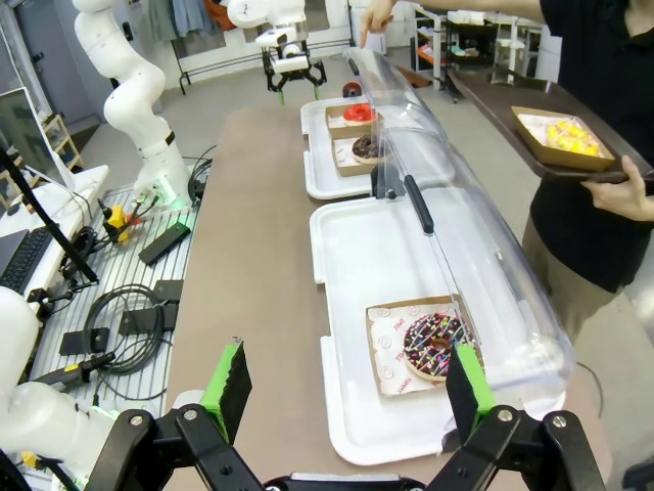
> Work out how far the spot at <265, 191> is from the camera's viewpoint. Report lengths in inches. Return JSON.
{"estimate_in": 30.7}
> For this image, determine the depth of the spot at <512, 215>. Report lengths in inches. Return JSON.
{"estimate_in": 75.9}
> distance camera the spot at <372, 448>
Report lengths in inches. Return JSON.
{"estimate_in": 15.6}
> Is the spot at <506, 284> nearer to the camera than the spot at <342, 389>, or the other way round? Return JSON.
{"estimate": "spot at <506, 284>"}
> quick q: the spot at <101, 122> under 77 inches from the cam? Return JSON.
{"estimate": false}
